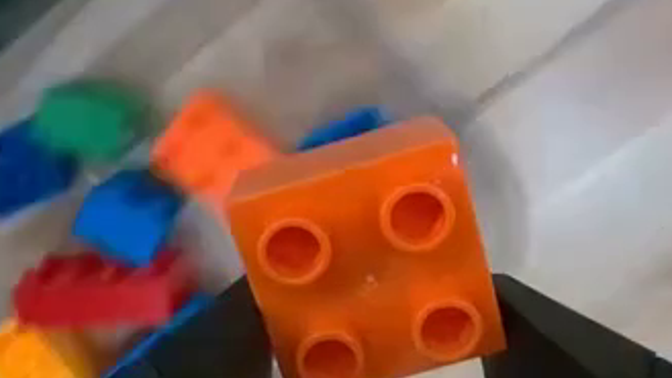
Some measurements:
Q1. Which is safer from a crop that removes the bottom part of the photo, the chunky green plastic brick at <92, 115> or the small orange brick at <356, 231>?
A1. the chunky green plastic brick

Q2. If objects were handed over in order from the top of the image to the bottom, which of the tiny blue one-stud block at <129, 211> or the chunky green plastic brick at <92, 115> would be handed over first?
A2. the chunky green plastic brick

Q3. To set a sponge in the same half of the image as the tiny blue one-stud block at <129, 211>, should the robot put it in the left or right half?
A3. left

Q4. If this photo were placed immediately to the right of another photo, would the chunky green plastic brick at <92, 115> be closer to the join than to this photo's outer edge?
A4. yes

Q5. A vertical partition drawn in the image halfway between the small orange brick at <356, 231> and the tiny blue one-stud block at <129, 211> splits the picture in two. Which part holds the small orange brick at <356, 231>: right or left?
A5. right

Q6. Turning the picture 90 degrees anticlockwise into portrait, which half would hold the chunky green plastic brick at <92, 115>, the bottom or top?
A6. bottom

